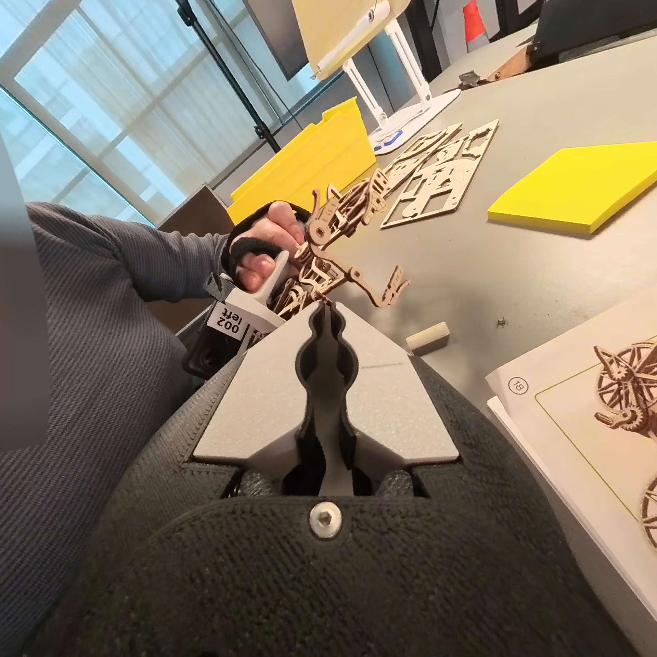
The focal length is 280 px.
[INFO] pixel [150, 220] camera depth: 261.5 centimeters
[INFO] lens-to-pixel [460, 196] distance: 27.0 centimeters
[INFO] pixel [186, 41] depth from viewpoint: 206.3 centimeters
[INFO] pixel [327, 420] z-depth: 19.7 centimeters
[INFO] pixel [308, 26] camera depth: 54.9 centimeters
[INFO] viewer distance to pixel [38, 4]: 183.2 centimeters
